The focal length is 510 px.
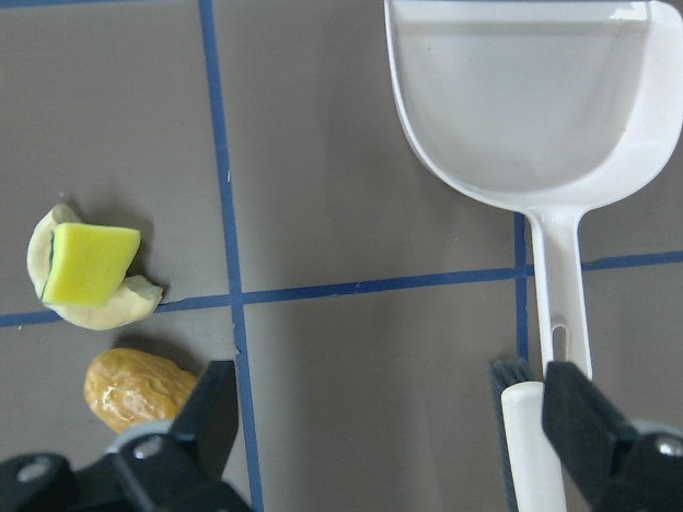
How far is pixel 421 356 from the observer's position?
0.428m

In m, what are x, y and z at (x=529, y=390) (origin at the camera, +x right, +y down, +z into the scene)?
(0.144, 0.103, 0.385)

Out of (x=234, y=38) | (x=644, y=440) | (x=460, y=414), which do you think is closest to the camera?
(x=644, y=440)

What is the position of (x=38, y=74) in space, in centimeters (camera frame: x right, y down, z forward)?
(-23.6, -14.1, 39.7)

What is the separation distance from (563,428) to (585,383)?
0.014m

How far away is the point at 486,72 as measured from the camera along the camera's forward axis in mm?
419

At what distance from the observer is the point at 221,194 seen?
16.20 inches

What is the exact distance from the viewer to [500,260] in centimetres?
43.0

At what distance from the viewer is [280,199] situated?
0.414 m

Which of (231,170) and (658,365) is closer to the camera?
(231,170)

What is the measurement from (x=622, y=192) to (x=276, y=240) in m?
0.280

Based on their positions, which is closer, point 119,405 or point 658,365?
point 119,405

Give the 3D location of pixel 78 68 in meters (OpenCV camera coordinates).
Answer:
(-0.206, -0.147, 0.398)

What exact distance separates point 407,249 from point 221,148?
173 mm

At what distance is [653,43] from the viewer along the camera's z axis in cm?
41.5

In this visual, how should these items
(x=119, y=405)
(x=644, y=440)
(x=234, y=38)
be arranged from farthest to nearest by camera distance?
(x=234, y=38) → (x=119, y=405) → (x=644, y=440)

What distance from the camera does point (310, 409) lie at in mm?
423

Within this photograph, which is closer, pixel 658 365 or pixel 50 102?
pixel 50 102

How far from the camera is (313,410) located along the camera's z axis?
1.390ft

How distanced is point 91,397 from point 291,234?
0.639 ft

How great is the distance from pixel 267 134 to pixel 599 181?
0.919 feet

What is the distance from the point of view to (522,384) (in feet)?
1.280

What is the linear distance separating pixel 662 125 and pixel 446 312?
230 millimetres
